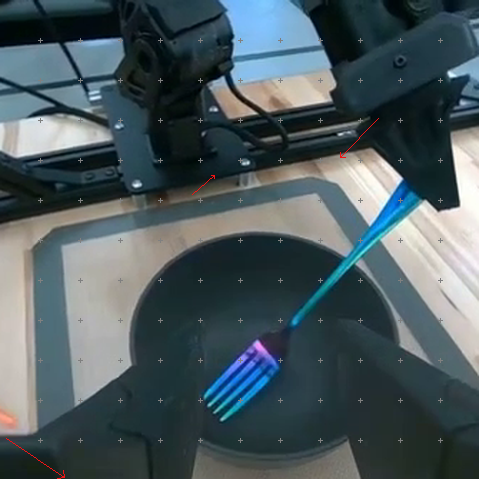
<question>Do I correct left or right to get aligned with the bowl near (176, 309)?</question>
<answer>left</answer>
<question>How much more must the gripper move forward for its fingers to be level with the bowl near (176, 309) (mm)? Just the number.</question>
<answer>173</answer>
